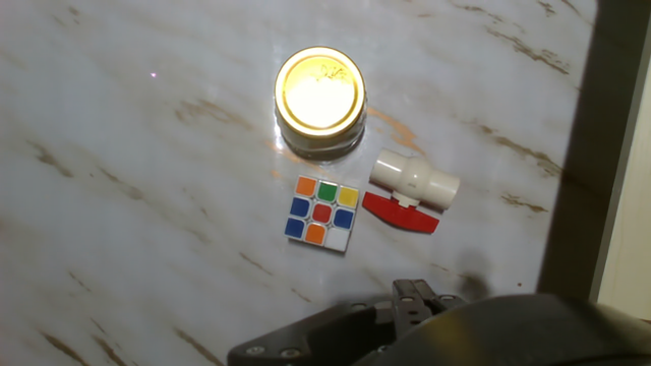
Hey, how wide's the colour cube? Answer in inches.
2
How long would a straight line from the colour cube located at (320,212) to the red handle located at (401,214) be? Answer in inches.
3
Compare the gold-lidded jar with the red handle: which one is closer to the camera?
gold-lidded jar
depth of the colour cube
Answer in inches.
15
